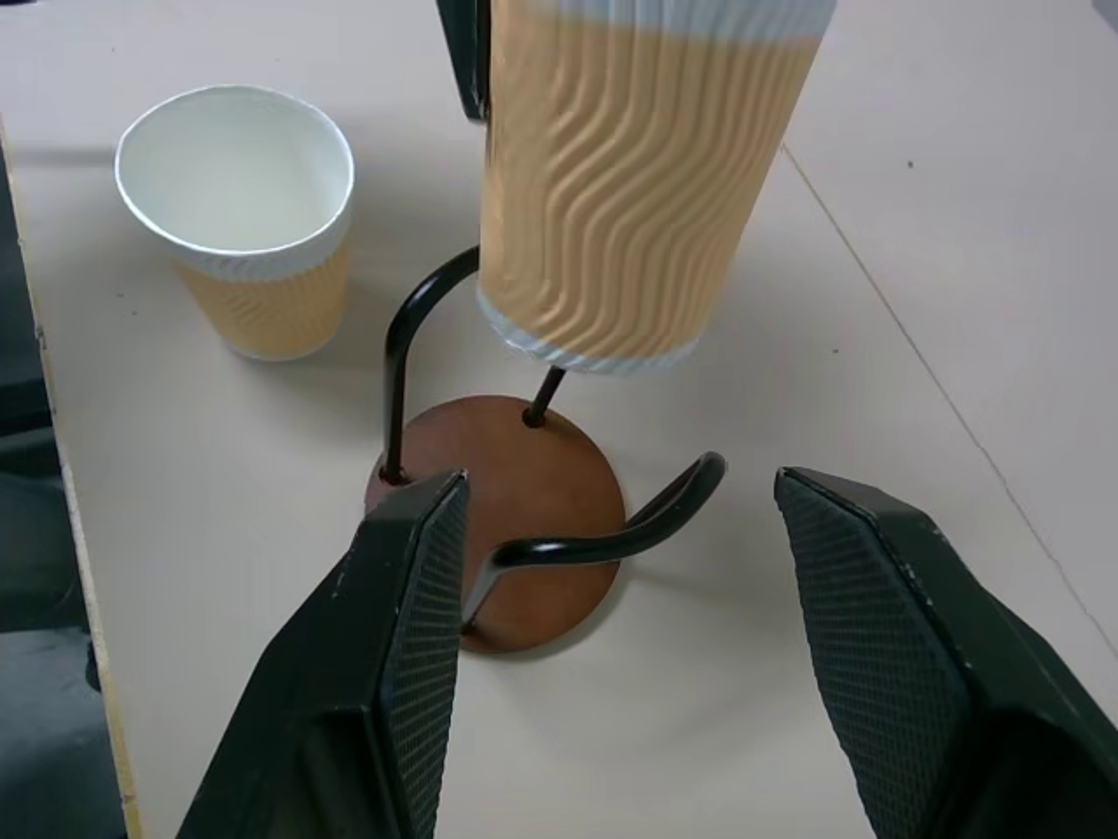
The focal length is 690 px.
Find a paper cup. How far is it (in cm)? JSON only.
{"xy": [234, 173], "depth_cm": 26.6}
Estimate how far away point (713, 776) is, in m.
0.26
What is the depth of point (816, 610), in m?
0.09
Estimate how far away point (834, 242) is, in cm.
40.1
